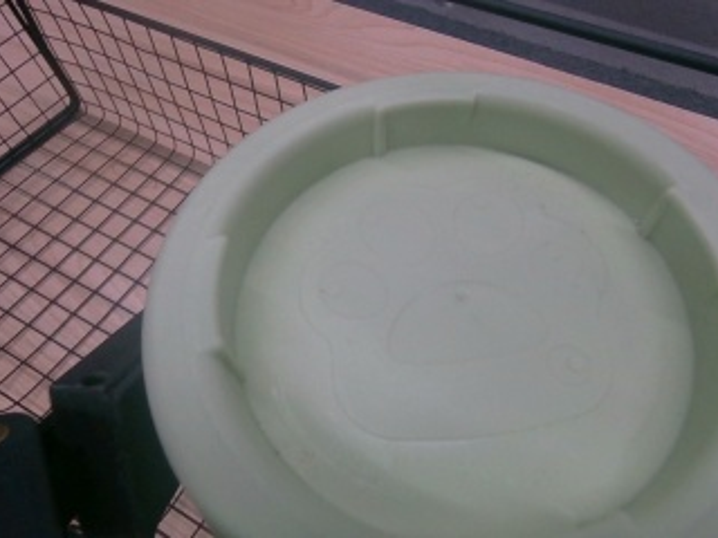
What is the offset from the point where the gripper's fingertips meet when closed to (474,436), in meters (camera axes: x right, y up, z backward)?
(-0.002, -0.015, 0.050)

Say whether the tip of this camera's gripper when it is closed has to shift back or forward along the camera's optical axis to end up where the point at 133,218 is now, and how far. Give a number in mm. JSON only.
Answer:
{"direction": "forward", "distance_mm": 133}

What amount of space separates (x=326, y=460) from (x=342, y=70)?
277 millimetres

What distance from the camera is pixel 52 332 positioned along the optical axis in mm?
213

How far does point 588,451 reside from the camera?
0.195ft

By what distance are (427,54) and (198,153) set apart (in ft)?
0.496

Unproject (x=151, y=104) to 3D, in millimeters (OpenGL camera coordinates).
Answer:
(-118, 94, -286)

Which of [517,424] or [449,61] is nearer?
[517,424]

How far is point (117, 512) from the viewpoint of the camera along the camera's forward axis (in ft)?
0.210

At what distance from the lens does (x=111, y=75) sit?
0.300 meters

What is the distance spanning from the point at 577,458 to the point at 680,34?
1602 millimetres

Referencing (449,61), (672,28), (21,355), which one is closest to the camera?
(21,355)

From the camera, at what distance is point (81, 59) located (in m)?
0.308

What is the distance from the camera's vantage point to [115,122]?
0.921 ft

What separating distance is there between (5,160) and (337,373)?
278 mm

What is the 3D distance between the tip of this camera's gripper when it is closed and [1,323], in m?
0.200

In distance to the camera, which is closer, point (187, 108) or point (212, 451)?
point (212, 451)

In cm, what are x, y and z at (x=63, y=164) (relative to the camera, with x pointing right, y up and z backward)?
(-15.4, 5.5, -26.6)

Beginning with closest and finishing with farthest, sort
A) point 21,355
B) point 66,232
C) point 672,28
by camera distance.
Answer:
1. point 21,355
2. point 66,232
3. point 672,28

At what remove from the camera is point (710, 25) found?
126.4 centimetres

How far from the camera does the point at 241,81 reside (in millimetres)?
292

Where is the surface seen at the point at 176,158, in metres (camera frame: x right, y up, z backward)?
(-0.096, 0.059, -0.265)

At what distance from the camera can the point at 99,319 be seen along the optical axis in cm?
21.6

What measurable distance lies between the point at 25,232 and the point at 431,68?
0.770ft

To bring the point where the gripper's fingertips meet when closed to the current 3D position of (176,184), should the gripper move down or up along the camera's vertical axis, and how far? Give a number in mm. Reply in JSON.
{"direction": "up", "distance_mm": 49}

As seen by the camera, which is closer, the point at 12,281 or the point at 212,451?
the point at 212,451
